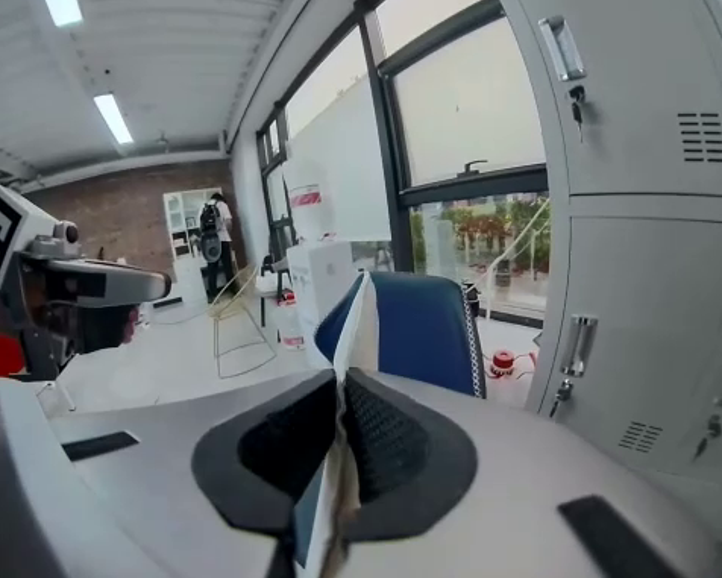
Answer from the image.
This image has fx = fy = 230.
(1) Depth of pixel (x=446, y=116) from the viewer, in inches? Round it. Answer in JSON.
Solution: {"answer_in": 39}
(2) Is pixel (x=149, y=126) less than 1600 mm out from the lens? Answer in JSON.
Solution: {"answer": false}
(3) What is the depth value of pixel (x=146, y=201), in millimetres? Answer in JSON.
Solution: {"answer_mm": 2811}
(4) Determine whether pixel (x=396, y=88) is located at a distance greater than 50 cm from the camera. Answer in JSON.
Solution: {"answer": true}
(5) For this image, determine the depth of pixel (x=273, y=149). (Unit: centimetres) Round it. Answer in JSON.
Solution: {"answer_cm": 278}
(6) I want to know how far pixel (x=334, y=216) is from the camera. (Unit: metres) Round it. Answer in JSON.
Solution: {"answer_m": 1.27}
